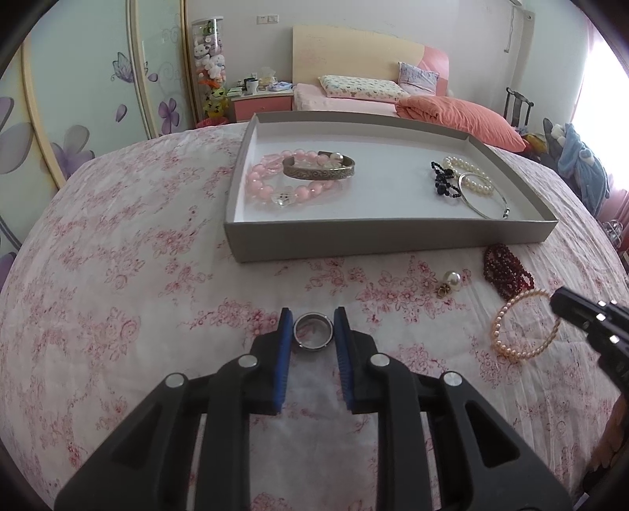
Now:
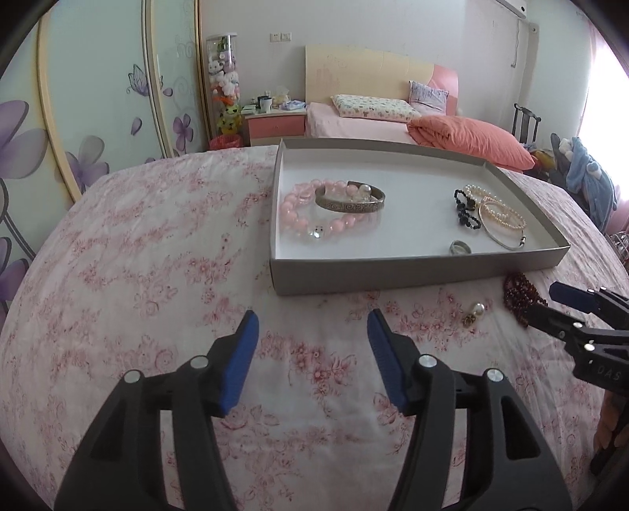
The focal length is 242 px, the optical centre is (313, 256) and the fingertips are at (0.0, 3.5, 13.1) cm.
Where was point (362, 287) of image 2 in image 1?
[325, 254]
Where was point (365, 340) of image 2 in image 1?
[324, 309]
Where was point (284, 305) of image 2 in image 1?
[244, 272]
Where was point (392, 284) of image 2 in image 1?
[358, 251]
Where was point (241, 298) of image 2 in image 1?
[202, 266]
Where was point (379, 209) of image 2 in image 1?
[349, 176]
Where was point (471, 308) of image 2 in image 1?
[446, 277]
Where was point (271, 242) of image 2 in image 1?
[229, 208]
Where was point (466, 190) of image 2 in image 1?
[446, 161]
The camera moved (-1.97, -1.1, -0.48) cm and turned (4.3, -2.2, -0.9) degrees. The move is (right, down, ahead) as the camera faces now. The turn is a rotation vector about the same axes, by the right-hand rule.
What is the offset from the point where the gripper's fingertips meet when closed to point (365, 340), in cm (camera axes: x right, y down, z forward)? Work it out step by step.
Match in image 1: (324, 309)
Lens distortion: too large to triangulate
Estimated depth ≈ 13.7 cm
Right of the camera ≈ 3.1 cm
Down from the camera ≈ 5.0 cm
From the fingertips = (right, down, depth) - fingertips = (3.1, 5.0, 13.7) - (0.0, 3.5, 13.1) = (3.1, 1.5, 0.6) cm
Between the fingers? maybe
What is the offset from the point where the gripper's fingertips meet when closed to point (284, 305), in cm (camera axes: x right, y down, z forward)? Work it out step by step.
Match in image 1: (244, 272)
Lens distortion: small
With the camera's turn undone = (244, 272) rotated by (-4.3, 2.2, 0.9) degrees = (253, 289)
Parallax in x = 253 - 284 = -31 px
Pixels from centre = 253 - 313 = -60 px
Depth = (focal length · move right - pixels from centre · move ahead) / parallax = (242 · (-1.97) - (-60) · (-0.48)) / (-31) = (-476.74 - 28.8) / (-31) = -505.54 / (-31) = 16.3 cm
Right of the camera = (x - centre x) · depth / focal length = (284 - 313) · 16.3 / 242 = -2.0 cm
Down from the camera = (y - centre y) · depth / focal length = (305 - 256) · 16.3 / 242 = 3.3 cm
From the fingertips = (right, down, depth) - fingertips = (-2.0, 3.3, 16.3) - (0.0, 3.5, 13.1) = (-2.0, -0.2, 3.2) cm
Between the fingers? no
